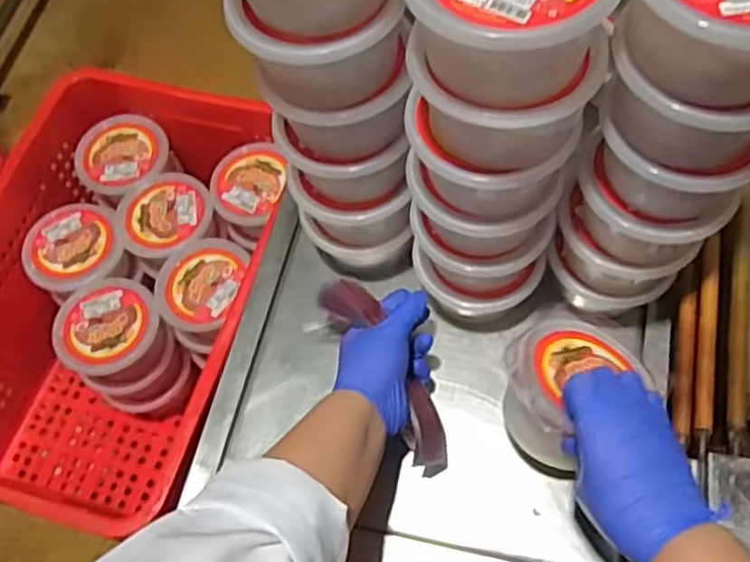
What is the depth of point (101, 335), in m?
0.814
